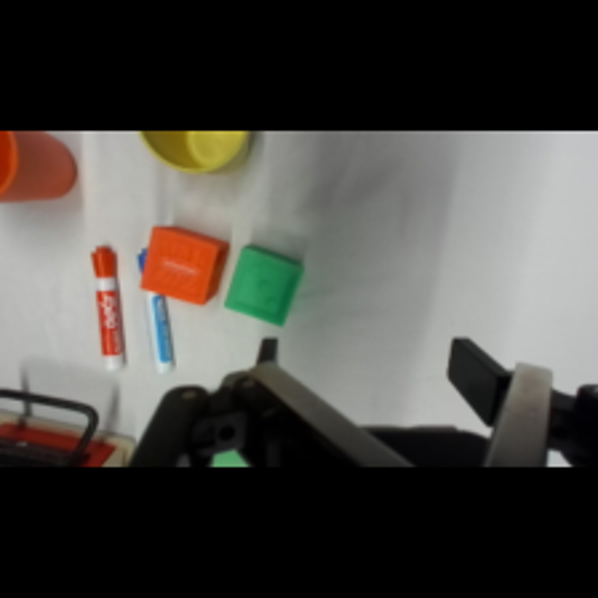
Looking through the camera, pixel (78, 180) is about 30 cm away.
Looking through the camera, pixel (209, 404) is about 10 cm away.
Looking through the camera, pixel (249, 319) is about 33 cm away.
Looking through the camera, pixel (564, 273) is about 33 cm away.
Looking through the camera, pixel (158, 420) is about 9 cm away.
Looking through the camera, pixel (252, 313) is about 30 cm away.
